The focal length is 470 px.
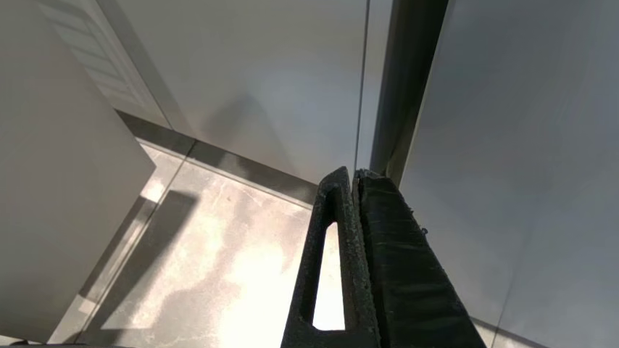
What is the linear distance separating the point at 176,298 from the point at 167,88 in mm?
350

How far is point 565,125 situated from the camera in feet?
0.903

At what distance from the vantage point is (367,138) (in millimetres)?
554

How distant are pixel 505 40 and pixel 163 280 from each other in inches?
27.53

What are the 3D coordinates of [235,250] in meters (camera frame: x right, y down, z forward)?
(-0.128, 0.134, 0.810)

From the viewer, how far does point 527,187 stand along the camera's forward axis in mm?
348

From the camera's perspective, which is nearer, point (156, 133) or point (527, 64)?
point (527, 64)

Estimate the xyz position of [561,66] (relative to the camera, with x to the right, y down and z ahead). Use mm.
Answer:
(130, -55, 241)

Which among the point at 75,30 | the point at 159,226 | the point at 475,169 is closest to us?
the point at 475,169

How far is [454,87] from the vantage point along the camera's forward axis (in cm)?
28.8

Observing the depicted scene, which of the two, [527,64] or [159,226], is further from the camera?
[159,226]

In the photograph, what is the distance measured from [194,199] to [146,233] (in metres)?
0.103

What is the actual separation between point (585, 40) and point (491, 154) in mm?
118

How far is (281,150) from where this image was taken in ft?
2.243

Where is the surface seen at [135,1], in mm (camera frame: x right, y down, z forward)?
(-185, -183, 510)

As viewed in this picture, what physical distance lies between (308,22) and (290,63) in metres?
0.070

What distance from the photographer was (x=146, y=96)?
726 millimetres

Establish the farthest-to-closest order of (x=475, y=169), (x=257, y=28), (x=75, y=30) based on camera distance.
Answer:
(x=75, y=30)
(x=257, y=28)
(x=475, y=169)

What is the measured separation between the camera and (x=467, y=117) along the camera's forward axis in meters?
0.306

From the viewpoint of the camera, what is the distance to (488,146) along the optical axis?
32.2 cm

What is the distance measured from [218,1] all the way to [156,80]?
244 millimetres

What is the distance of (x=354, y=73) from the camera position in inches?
18.12

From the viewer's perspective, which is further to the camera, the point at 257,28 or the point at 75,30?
the point at 75,30
